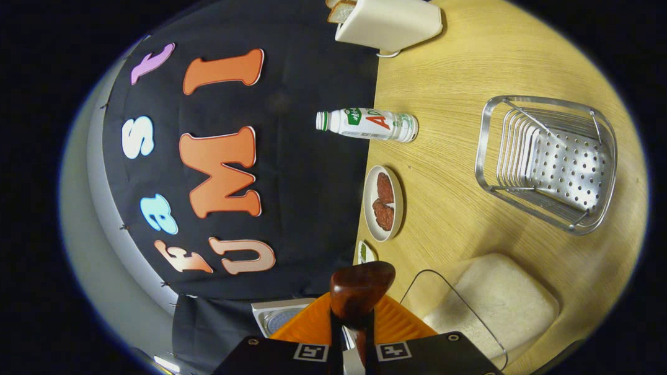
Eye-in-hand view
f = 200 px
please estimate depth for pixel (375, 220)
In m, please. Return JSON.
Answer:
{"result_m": 0.532}
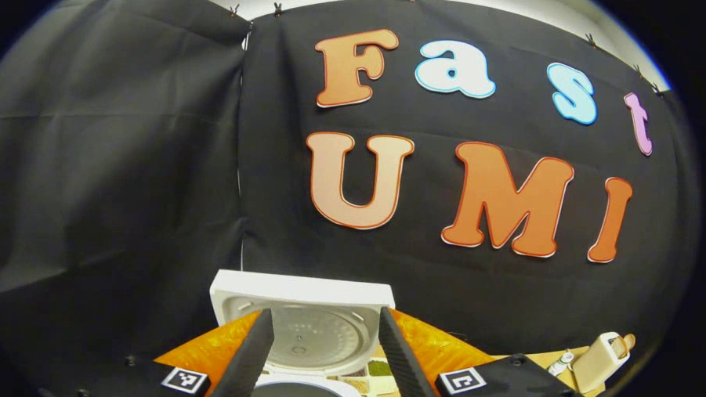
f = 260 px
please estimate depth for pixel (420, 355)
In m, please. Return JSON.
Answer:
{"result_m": 0.090}
